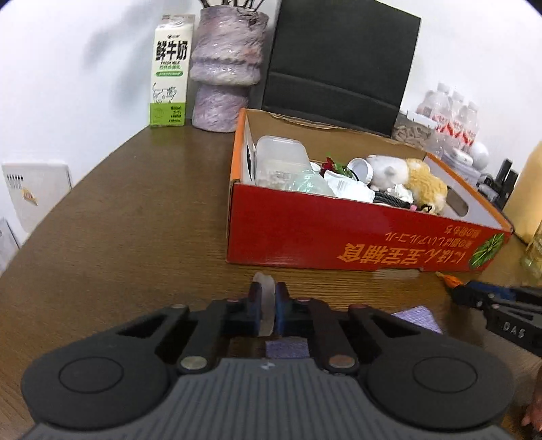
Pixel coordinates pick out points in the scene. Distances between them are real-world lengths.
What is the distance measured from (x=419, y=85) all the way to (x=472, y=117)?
0.174 meters

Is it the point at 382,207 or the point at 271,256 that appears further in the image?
the point at 271,256

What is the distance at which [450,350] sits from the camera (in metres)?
0.053

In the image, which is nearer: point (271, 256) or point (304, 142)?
point (271, 256)

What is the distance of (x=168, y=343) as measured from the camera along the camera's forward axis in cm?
6.9

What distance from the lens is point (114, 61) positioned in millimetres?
417

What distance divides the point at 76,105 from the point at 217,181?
1.829 feet

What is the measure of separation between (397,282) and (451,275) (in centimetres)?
8.8

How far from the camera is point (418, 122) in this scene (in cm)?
40.9

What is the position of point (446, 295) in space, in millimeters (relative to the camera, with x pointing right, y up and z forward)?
(174, -68, 196)

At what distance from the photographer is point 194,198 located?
10.07 inches

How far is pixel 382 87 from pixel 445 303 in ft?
1.246

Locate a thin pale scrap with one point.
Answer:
(265, 283)

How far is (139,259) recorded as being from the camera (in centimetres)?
17.9

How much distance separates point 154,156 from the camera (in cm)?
32.6

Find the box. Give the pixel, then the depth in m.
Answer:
(339,233), 0.172 m

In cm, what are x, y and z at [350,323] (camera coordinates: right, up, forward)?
(3.1, -3.7, 8.8)

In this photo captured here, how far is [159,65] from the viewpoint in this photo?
1.186ft

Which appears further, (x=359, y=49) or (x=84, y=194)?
(x=359, y=49)
